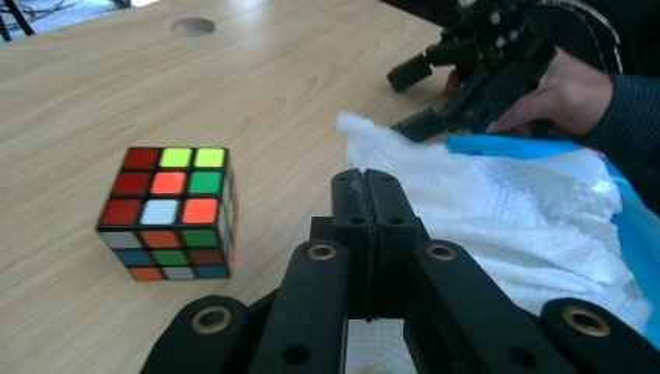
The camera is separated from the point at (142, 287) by 19.7 cm.
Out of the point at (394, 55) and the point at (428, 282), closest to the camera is the point at (428, 282).
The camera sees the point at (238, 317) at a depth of 5.8 cm.
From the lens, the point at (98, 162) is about 25.1 cm away.
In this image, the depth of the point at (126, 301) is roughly 19.1 cm.
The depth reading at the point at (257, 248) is 22.1 cm.
